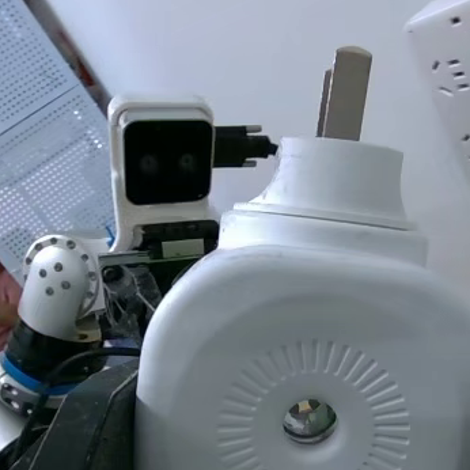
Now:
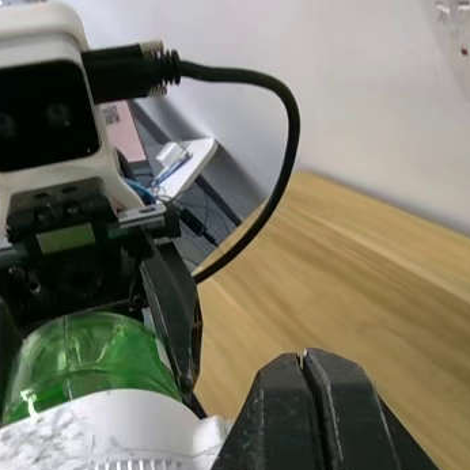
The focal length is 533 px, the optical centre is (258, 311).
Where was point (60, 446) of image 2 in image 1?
moved
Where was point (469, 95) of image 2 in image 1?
out of view
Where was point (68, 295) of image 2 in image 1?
hidden
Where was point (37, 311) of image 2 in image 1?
hidden
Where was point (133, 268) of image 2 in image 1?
hidden
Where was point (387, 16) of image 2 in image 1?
[452, 216]
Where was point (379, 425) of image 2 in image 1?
on the gripper
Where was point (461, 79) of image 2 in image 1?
out of view
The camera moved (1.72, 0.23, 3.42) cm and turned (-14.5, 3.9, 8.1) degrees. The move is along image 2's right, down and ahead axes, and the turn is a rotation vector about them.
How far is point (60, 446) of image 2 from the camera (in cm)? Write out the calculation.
In image 1: it moved, so can't triangulate
Depth ≈ 8.4 cm
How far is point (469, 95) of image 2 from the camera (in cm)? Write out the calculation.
In image 1: out of view, so can't triangulate
Depth ≈ 27.8 cm
